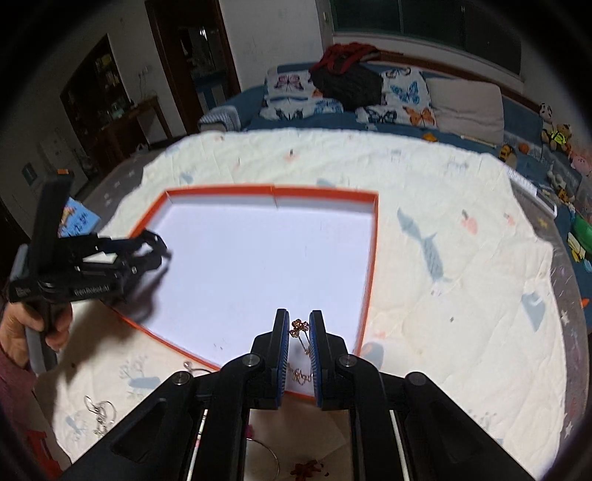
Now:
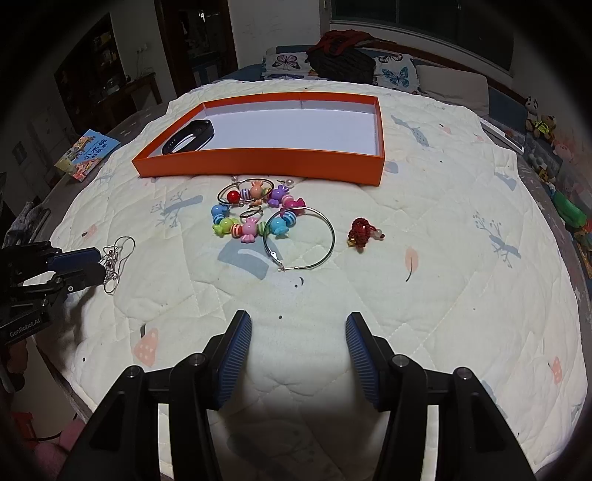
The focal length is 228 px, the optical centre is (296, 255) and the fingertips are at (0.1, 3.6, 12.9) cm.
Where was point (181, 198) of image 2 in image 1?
[142, 372]
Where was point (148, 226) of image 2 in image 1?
[121, 395]
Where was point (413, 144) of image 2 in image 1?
[420, 285]
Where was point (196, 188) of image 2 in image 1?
[155, 361]
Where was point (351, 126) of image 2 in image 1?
[336, 255]
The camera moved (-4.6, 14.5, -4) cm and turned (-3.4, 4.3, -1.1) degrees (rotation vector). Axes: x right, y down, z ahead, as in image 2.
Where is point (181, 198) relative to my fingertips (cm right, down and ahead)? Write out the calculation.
In image 1: (142, 372)
Lens distortion: too large to triangulate
Depth by eye ≈ 18.6 cm
Right of the camera ≈ -10.6 cm
Down from the camera ≈ -5.2 cm
From the fingertips = (right, down, depth) - fingertips = (-10.6, -5.2, 18.6) - (0.1, 3.6, 12.9) = (-10.7, -8.8, 5.7) cm
Between the fingers? no
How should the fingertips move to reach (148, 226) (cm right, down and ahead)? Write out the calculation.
In image 1: (121, 395)
Lens distortion: too large to triangulate
Depth by eye ≈ 16.9 cm
Right of the camera ≈ -13.1 cm
Down from the camera ≈ -2.5 cm
From the fingertips = (right, down, depth) - fingertips = (-13.1, -2.5, 16.9) - (0.1, 3.6, 12.9) = (-13.2, -6.1, 4.0) cm
Between the fingers? no
